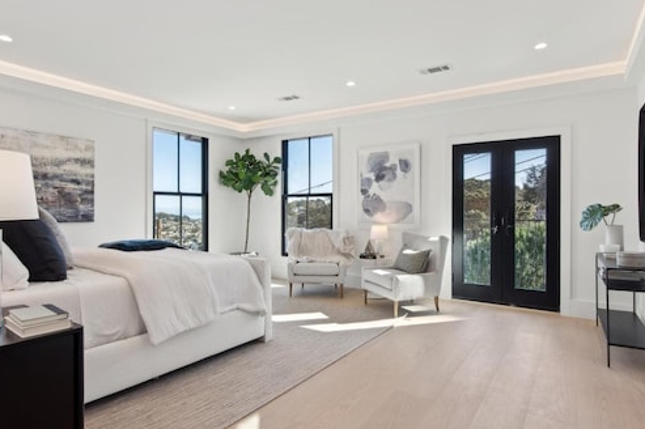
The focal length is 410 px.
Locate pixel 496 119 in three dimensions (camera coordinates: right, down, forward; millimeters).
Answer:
(2169, -1182, 5112)

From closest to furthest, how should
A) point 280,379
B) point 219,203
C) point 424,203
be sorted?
point 280,379 < point 424,203 < point 219,203

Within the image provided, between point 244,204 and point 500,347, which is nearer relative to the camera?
point 500,347

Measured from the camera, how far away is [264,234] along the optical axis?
7208mm

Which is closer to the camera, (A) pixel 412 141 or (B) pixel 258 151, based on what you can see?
(A) pixel 412 141

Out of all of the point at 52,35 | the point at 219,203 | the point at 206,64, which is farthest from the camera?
the point at 219,203

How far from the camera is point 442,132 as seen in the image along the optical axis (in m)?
5.50

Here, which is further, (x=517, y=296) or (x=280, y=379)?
(x=517, y=296)

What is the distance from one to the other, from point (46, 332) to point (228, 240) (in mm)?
5573

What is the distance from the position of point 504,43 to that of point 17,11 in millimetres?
4040

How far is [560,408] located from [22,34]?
16.2ft

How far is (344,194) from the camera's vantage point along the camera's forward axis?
634cm

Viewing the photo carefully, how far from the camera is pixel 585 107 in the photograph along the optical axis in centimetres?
460

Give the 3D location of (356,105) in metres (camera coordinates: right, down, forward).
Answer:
(0.49, -1.59, 5.96)

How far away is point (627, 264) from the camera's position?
3.22 m

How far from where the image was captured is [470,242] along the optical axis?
5.30 metres

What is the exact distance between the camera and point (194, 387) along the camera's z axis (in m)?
2.70

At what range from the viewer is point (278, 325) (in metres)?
4.20

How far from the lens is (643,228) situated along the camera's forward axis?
3597mm

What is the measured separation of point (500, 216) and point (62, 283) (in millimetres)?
4608

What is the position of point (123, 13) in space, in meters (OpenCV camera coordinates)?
(-1.54, -1.55, 3.14)

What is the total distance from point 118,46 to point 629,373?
499 centimetres

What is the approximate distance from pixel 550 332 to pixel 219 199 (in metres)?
5.15
